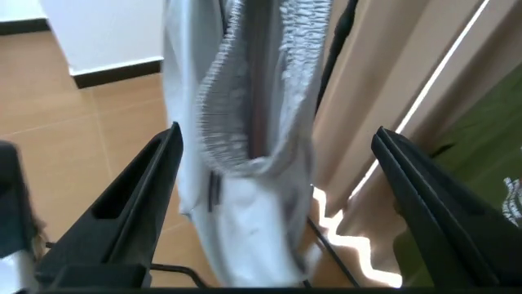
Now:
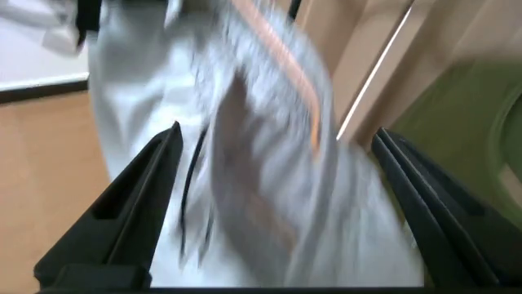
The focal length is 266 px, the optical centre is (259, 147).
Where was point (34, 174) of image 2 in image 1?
[110, 148]
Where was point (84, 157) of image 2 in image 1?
[150, 134]
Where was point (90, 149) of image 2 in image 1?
[154, 127]
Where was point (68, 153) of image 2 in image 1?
[136, 131]
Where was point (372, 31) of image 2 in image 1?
out of view
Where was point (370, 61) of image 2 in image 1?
[458, 20]
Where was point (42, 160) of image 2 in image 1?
[116, 136]
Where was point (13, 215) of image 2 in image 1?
[94, 183]
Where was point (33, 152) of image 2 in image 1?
[108, 129]
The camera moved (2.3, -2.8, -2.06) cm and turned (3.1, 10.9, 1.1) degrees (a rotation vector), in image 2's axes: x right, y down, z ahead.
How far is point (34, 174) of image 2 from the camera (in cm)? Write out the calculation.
Same point in image 1: (110, 148)
Lens distortion: small
With the camera's turn undone = (110, 148) rotated by (-3.1, -10.9, -1.1) degrees = (34, 167)
Parallax in y = 167 - 174 = -7 px, too small to triangulate
Depth ≈ 114.5 cm
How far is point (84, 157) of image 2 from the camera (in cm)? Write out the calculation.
Same point in image 1: (150, 134)
Lens distortion: small
With the camera's turn undone = (150, 134) rotated by (-3.1, -10.9, -1.1) degrees = (85, 151)
Parallax in y = 151 - 157 = -6 px, too small to triangulate
Depth ≈ 124.5 cm
